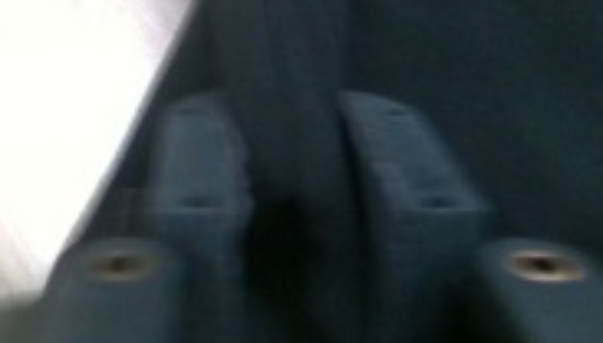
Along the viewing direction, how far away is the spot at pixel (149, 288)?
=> Somewhere near 2.5 inches.
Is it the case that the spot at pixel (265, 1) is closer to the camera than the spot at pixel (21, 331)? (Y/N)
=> N
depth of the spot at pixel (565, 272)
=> I'd estimate 2.8 inches.
